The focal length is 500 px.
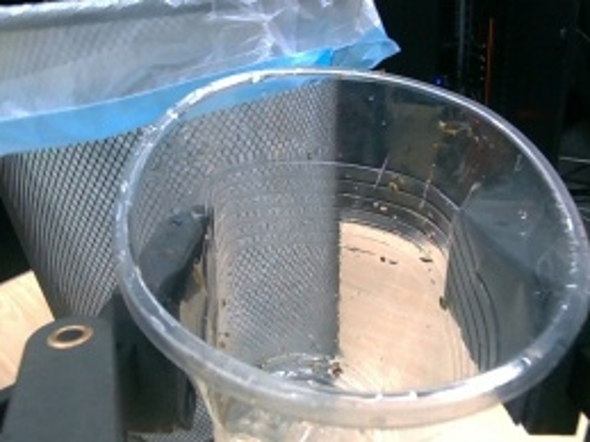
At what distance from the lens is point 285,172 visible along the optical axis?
13.7 centimetres

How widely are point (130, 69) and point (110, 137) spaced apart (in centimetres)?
3.4

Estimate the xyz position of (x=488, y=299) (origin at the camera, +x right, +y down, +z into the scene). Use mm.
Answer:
(39, 16, 101)

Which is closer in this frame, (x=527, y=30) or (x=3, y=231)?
(x=3, y=231)

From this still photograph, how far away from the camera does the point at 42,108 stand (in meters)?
0.193

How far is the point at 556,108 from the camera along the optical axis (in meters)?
1.622

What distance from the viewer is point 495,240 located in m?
0.101

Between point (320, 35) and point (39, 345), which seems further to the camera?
point (320, 35)

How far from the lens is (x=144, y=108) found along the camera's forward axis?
190mm

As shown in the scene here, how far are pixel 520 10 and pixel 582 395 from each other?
82.56 inches

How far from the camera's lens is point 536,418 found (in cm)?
8.0

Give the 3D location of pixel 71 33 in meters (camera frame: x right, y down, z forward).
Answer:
(-0.083, -0.070, 0.182)

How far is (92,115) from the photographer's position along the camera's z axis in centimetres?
18.9

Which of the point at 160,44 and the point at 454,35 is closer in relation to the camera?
the point at 160,44

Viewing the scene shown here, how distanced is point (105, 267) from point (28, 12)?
0.123 meters

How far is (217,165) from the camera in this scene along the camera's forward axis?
0.116 metres

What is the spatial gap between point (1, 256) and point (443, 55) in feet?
5.885

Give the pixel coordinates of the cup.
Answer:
[354,281]
